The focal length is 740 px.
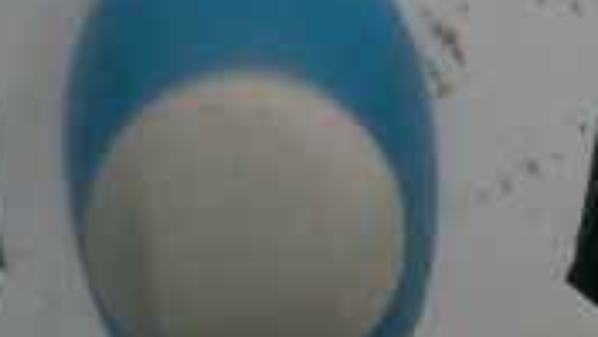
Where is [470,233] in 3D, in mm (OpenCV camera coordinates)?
(60, 22, 275)

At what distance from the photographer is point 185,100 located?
7.4cm

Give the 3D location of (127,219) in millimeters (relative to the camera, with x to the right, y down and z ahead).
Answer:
(-18, 5, 74)

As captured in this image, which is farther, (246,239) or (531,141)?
(531,141)

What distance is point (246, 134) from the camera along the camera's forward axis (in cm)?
7.4

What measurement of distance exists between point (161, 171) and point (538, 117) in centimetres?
21.7

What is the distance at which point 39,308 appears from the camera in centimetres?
27.2

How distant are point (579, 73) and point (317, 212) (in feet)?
0.702

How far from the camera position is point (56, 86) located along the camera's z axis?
9.94 inches

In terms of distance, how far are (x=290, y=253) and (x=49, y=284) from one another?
0.218 metres

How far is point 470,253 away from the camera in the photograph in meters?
0.277

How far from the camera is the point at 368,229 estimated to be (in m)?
0.077

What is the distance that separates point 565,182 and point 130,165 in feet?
0.744

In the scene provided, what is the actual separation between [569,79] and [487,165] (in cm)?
4.0

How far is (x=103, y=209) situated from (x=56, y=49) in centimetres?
19.2

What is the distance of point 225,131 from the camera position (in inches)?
2.89

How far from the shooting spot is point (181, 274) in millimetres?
74

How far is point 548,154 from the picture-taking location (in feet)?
0.886

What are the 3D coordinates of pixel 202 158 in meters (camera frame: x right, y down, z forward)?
(-0.010, -0.001, 0.073)
